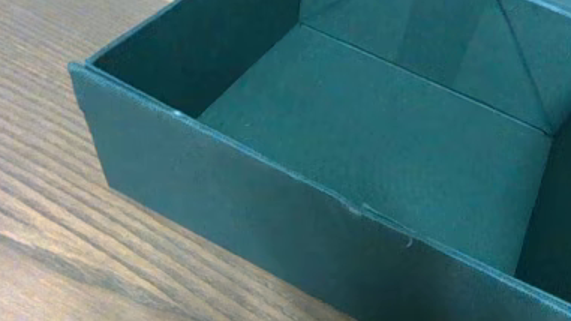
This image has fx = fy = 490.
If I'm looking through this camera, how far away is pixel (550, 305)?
roughly 14.0cm
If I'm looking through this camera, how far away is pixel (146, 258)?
roughly 23.2cm
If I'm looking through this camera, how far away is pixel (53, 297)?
roughly 21.8cm
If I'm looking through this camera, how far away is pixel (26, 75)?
roughly 30.4cm
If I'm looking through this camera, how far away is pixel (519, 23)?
roughly 26.9cm
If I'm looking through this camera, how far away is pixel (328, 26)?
roughly 34.2cm
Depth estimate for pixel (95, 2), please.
roughly 35.5cm
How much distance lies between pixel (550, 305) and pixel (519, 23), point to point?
roughly 18.6cm
